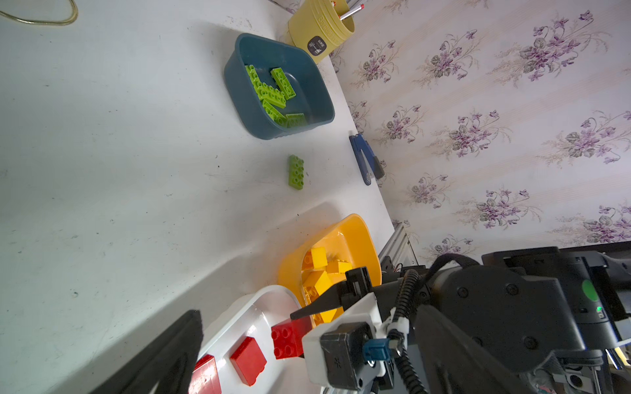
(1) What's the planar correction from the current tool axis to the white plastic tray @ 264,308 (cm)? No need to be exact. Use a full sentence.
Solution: The gripper should go 6 centimetres to the left and 19 centimetres down.
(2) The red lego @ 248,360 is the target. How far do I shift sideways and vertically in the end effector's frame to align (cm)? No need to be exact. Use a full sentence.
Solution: Move the gripper 8 centimetres to the left and 21 centimetres down.
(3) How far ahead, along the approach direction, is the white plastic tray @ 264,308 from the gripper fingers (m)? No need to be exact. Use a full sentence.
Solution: The approach-axis offset between the TCP and the white plastic tray @ 264,308 is 0.15 metres.
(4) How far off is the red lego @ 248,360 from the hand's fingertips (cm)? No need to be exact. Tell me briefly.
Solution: The red lego @ 248,360 sits 25 centimetres from the gripper's fingertips.
